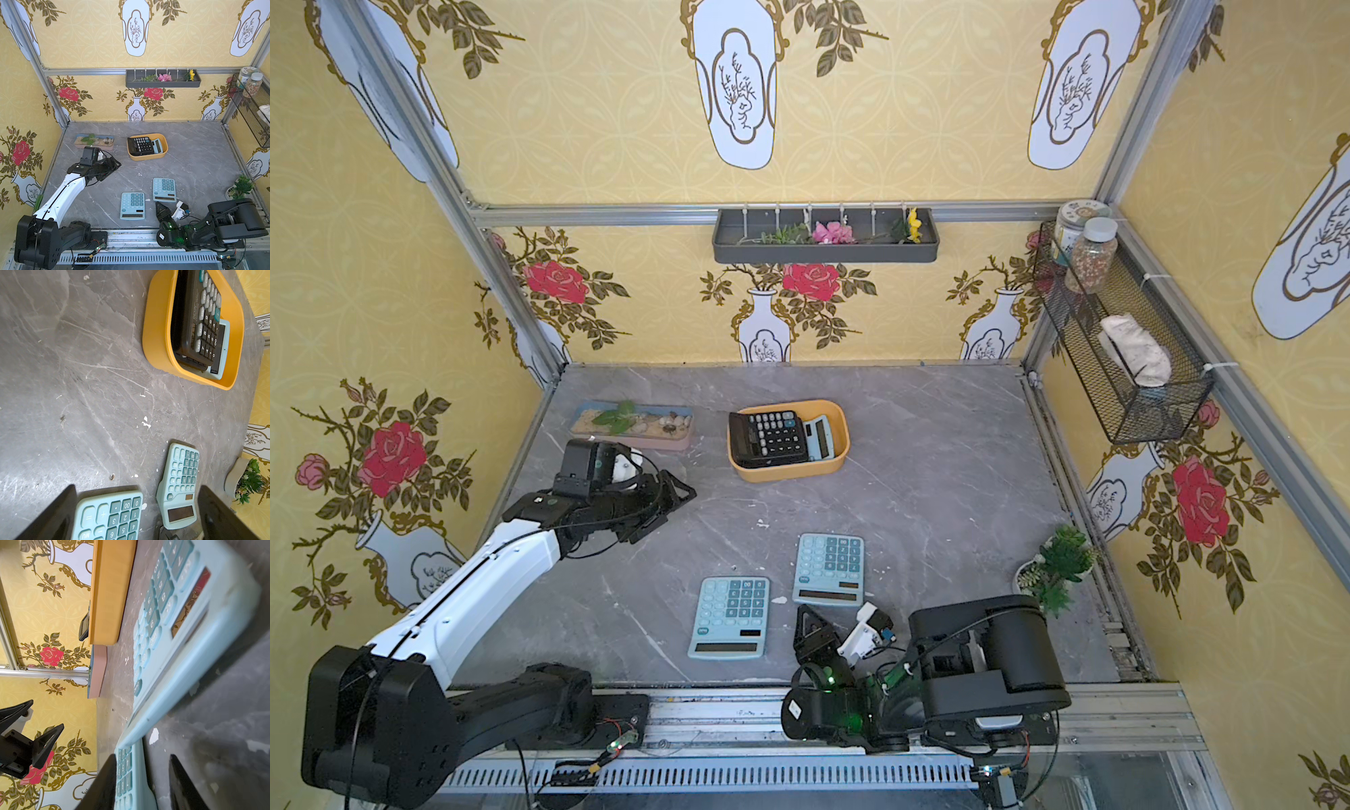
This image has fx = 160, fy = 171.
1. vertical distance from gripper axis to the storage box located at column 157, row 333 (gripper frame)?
up: 8cm
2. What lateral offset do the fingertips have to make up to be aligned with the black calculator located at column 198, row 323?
right: 9cm
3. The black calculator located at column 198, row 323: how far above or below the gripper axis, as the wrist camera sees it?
up: 9cm
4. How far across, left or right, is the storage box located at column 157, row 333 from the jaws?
right: 3cm
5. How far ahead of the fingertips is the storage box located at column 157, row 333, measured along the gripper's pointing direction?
16cm
